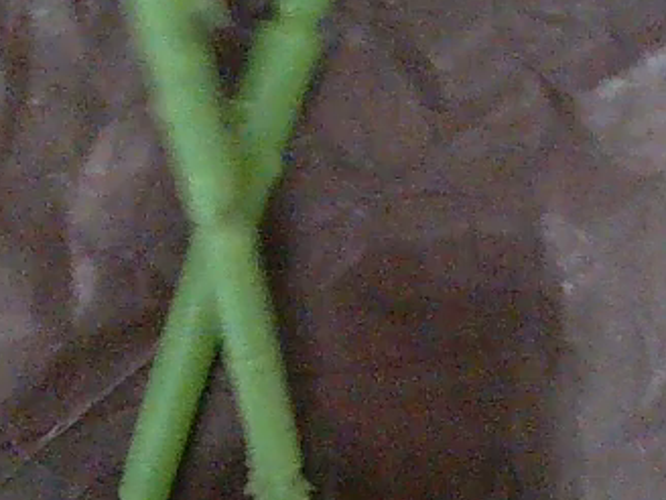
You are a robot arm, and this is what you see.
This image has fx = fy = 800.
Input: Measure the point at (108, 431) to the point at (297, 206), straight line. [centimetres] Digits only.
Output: 3.0
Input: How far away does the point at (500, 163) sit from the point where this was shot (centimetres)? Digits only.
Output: 7.6
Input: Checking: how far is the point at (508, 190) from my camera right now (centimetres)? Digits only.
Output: 7.7
